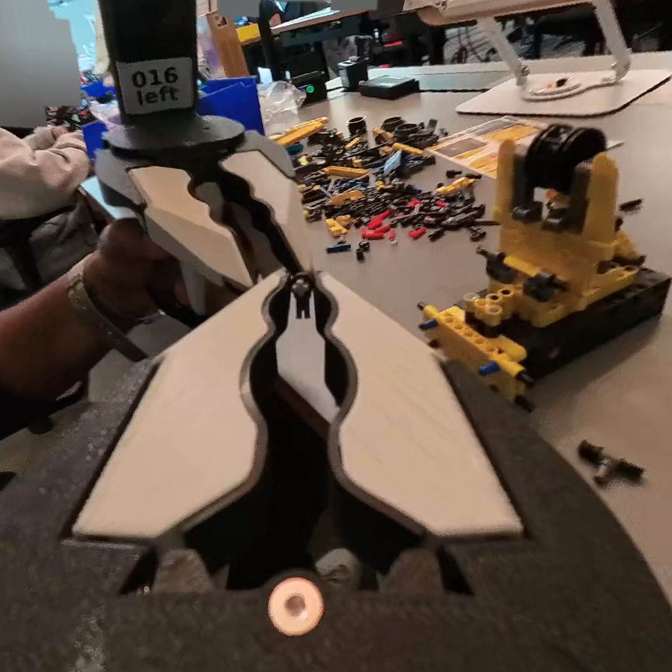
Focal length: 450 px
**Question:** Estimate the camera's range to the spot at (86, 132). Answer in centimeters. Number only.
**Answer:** 79.7

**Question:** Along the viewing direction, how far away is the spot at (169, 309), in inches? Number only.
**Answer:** 12.1

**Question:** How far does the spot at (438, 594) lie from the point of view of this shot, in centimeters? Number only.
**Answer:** 5.8

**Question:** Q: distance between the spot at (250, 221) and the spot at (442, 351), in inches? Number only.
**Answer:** 5.4

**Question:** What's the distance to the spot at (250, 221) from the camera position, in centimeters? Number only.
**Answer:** 21.9

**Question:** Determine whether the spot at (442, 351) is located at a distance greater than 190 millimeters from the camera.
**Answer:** yep

